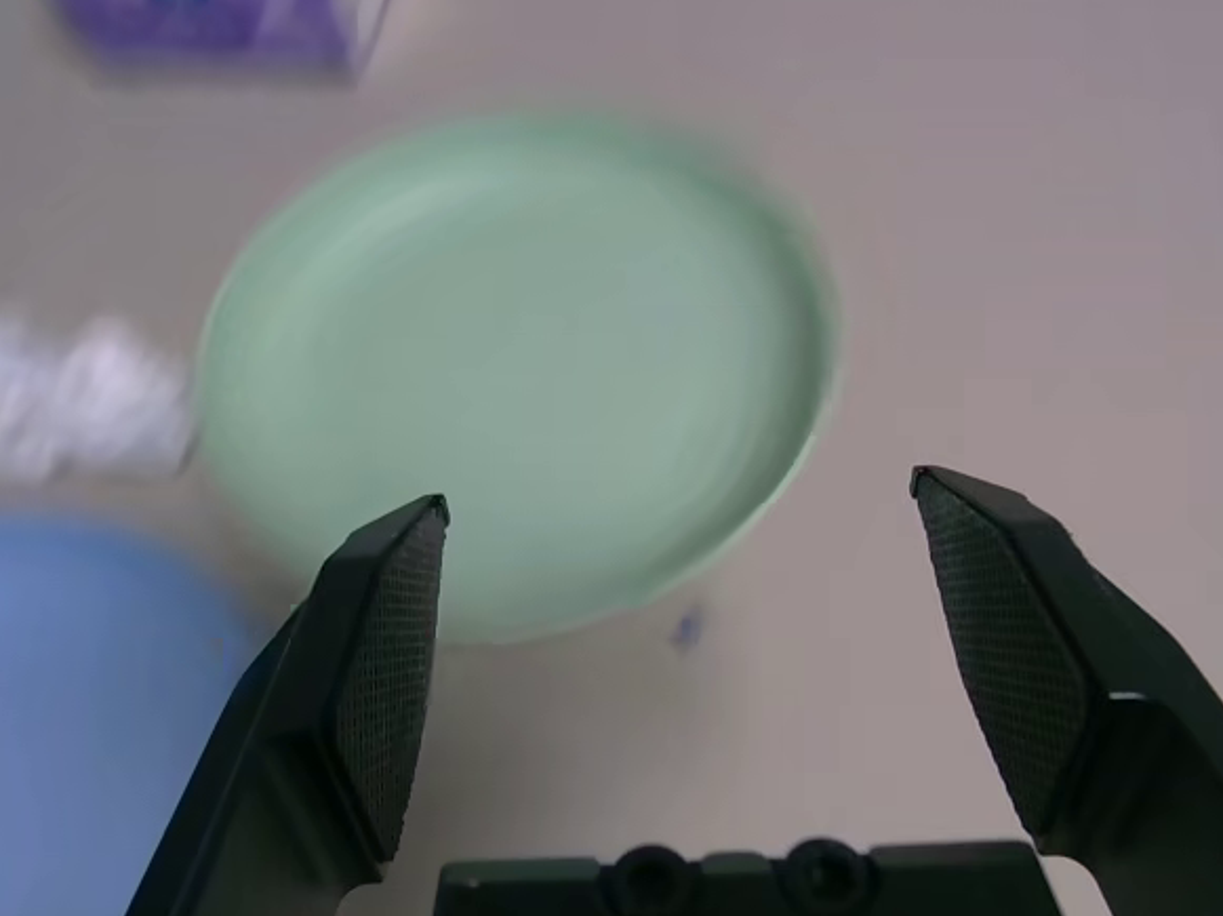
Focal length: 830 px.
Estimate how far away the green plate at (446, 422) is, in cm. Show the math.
True size: about 18.7 cm
Endpoints: (279, 554), (747, 186)
Size in the image = sqrt((747 - 279)^2 + (554 - 186)^2) = 595 px
Depth = focal length * true size / size in the image = 830 * 18.7 / 595 = 26.1 cm
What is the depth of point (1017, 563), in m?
0.09
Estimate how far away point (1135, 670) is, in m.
0.07
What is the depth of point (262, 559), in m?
0.24
